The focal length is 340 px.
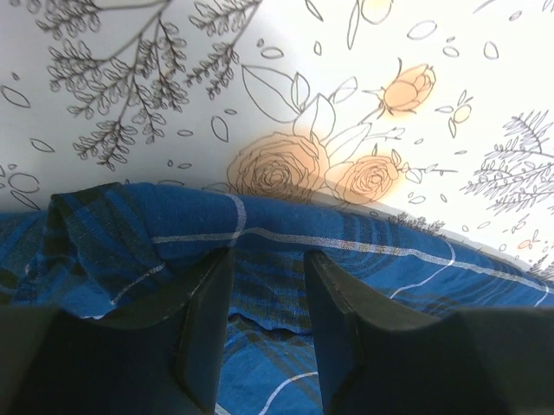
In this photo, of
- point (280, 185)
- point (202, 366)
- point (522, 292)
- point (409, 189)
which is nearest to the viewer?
point (202, 366)

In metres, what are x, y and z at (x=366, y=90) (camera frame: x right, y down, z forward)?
(0.033, -0.041, 0.115)

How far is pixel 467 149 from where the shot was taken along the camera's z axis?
14.6cm

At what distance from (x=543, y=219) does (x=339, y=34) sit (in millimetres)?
184

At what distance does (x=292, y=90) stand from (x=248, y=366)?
0.424 ft

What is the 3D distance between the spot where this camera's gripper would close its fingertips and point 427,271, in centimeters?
9.2

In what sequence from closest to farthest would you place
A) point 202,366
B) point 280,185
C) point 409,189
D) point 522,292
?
1. point 202,366
2. point 280,185
3. point 409,189
4. point 522,292

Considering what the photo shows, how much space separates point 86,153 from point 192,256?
1.94 inches

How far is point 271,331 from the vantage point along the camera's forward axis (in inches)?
6.50

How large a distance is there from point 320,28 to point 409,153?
0.217 ft

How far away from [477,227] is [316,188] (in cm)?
11.1

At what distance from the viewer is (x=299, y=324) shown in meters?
0.164

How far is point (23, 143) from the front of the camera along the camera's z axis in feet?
0.326

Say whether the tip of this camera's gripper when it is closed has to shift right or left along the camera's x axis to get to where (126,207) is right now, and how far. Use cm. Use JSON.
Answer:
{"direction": "left", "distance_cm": 4.6}

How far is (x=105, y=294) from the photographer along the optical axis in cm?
12.0

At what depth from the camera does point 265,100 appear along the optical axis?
0.357ft

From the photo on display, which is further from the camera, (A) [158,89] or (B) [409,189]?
(B) [409,189]

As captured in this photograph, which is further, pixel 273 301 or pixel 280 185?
pixel 273 301

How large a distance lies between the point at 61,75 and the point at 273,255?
9.5cm

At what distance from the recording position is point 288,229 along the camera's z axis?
0.436 ft

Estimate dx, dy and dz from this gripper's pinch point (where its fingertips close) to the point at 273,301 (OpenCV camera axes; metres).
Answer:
(0.003, 0.023, 0.005)

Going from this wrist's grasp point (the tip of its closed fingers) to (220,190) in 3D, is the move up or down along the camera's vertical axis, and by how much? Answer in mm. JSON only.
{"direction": "up", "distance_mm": 26}

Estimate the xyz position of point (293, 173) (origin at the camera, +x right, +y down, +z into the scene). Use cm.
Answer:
(0.9, -1.4, 13.2)

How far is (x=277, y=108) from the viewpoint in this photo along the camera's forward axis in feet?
0.367

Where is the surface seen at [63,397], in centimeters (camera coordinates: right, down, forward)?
(-2.2, 2.0, 3.5)

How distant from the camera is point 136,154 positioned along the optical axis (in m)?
0.110
